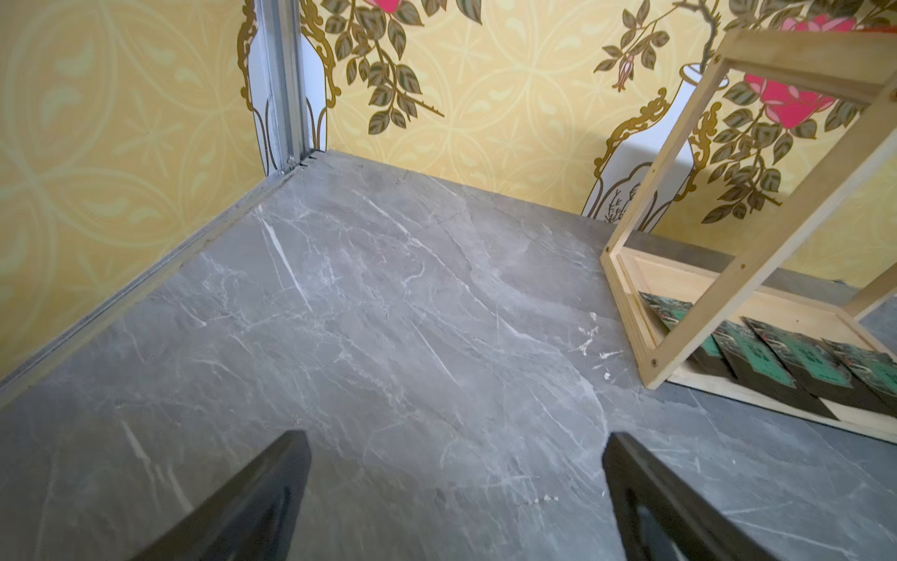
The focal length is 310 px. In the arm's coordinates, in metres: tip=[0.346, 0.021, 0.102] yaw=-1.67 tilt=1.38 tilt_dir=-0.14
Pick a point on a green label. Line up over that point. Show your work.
Green label: at (820, 369)
Going straight down, the gripper lands at: (410, 548)
Gap right in the picture ~ 0.356 m
Gap up in the picture ~ 0.128 m
Picture right, in the arm's axes = (cos(yaw), sin(yaw)) = (cos(-1.67), sin(-1.67)) = (-0.099, -0.995)
Picture up, in the arm's axes = (-sin(yaw), cos(yaw)) = (0.995, -0.099)
Move = gap right * picture right + gap up * picture up = 0.356 * (-0.099, -0.995) + 0.128 * (0.995, -0.099) = (0.092, -0.367) m
Goal = tip + move = (0.346, 0.021) + (0.092, -0.367) = (0.438, -0.346) m
Length of the move = sqrt(0.092**2 + (-0.367)**2) = 0.378 m
Lined up to begin with (within 0.02 m)? 0.378 >= 0.02, so no
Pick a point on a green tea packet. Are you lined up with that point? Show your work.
Green tea packet: at (761, 372)
Going straight down, the gripper lands at: (410, 548)
Gap right in the picture ~ 0.279 m
Gap up in the picture ~ 0.113 m
Picture right, in the arm's axes = (cos(yaw), sin(yaw)) = (cos(-1.67), sin(-1.67)) = (-0.099, -0.995)
Picture up, in the arm's axes = (-sin(yaw), cos(yaw)) = (0.995, -0.099)
Move = gap right * picture right + gap up * picture up = 0.279 * (-0.099, -0.995) + 0.113 * (0.995, -0.099) = (0.085, -0.289) m
Goal = tip + move = (0.346, 0.021) + (0.085, -0.289) = (0.431, -0.268) m
Length of the move = sqrt(0.085**2 + (-0.289)**2) = 0.301 m
Lined up (within 0.02 m)? 0.301 >= 0.02, so no
